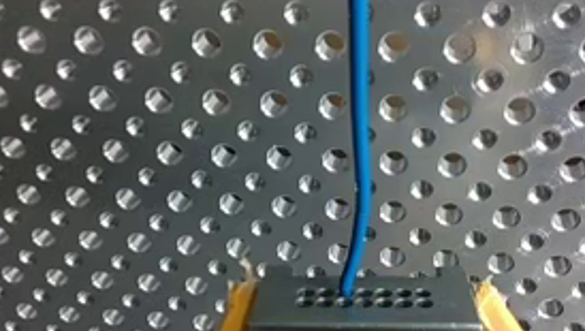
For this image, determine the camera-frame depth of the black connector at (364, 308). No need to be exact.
It's about 11 cm away.
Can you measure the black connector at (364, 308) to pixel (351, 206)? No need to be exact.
Approximately 12 cm.
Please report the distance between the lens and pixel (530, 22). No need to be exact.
19 cm.
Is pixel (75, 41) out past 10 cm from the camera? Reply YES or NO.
YES
